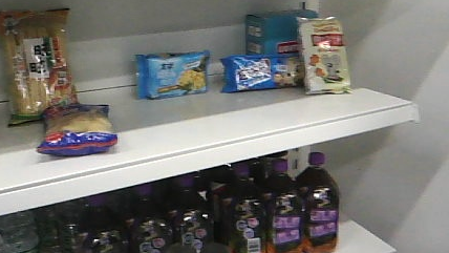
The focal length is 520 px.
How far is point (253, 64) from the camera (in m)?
1.05
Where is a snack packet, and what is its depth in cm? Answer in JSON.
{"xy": [33, 34], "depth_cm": 91.3}
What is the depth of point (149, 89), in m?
1.02
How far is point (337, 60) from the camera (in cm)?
101.6
